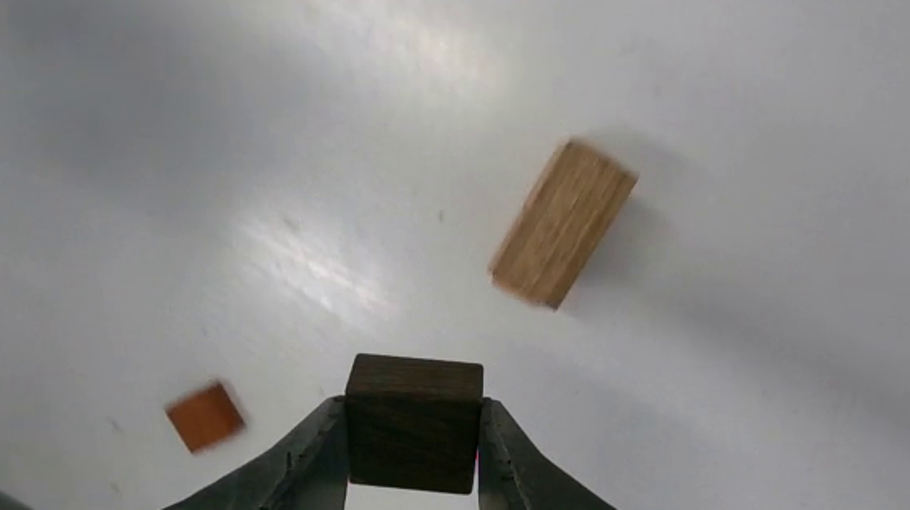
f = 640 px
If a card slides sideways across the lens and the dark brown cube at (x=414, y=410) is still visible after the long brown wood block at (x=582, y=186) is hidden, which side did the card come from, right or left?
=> Right.
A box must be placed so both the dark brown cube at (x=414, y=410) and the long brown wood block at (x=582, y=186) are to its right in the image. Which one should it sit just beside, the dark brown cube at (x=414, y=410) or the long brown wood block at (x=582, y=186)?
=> The dark brown cube.
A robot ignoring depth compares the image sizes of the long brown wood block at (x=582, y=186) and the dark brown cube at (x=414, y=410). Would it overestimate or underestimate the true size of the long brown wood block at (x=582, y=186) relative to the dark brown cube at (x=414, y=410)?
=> Underestimate.
